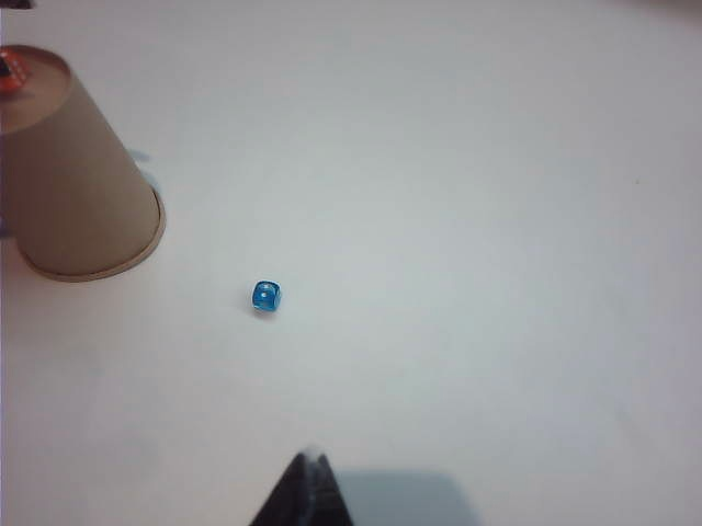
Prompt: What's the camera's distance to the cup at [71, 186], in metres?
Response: About 0.216 metres

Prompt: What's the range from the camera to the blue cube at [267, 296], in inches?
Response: About 9.8 inches

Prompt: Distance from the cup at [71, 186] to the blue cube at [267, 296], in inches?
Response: About 3.9 inches

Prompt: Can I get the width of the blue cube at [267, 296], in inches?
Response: About 0.5 inches

